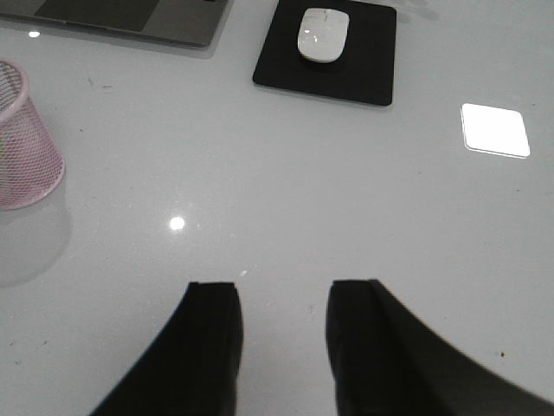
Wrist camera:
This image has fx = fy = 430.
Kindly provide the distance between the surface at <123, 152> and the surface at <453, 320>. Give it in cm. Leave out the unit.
33.6
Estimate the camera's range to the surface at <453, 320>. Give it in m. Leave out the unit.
0.344
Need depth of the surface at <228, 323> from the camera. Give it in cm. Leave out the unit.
8.9
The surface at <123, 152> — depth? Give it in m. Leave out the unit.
0.425
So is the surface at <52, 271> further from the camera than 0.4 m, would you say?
No.
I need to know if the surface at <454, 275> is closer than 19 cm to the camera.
No.
